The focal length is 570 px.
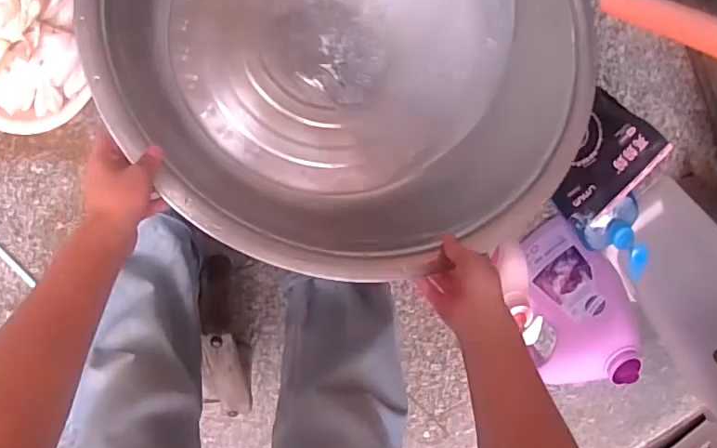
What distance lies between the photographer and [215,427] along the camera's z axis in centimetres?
114.5

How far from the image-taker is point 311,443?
544 millimetres

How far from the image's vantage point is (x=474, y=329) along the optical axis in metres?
0.476

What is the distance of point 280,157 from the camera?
0.701m

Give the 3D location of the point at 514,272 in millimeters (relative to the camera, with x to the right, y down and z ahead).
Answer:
(228, 65, 806)

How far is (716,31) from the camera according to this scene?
0.456 metres

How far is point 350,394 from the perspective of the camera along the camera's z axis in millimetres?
598

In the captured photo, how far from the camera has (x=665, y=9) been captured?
16.41 inches

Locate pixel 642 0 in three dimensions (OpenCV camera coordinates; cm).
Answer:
(23.9, -18.2, 40.0)

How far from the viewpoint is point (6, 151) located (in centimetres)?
78.6

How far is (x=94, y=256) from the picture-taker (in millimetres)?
376

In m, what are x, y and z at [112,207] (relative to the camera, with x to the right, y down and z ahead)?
(-0.186, -0.015, 0.407)
